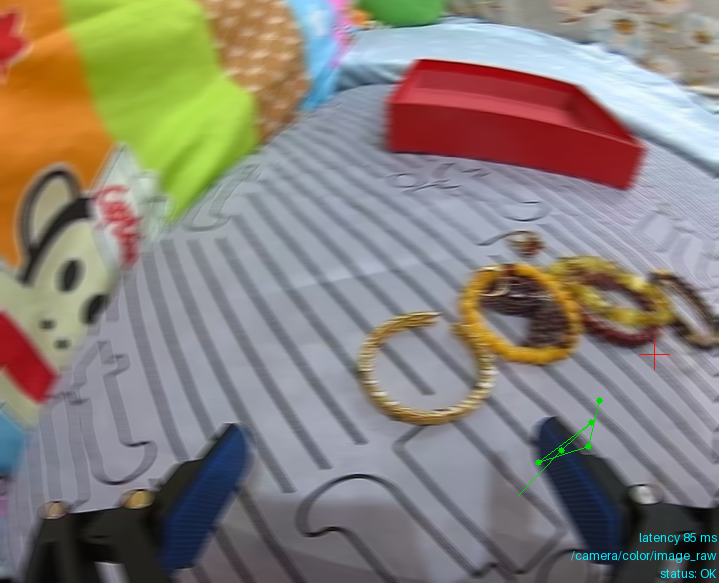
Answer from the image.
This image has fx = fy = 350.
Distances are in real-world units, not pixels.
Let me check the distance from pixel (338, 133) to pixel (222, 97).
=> 12.9 centimeters.
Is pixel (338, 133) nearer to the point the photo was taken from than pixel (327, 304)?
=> No.
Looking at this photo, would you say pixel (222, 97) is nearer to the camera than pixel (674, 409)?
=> No.
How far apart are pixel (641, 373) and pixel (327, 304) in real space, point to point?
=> 17.8 centimeters.
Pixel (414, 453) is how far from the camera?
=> 13.2 centimeters.
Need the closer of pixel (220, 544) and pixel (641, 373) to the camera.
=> Pixel (220, 544).
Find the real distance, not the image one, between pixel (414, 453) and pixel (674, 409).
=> 14.5 centimeters.
